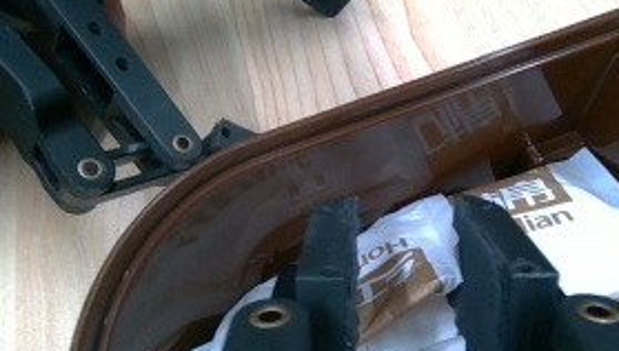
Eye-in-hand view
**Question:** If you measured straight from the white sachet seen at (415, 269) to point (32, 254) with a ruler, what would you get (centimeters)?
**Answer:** 14.1

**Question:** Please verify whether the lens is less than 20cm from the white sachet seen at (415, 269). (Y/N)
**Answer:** Y

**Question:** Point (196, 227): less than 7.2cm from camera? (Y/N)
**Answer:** N

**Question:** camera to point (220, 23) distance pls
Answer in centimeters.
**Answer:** 21.1

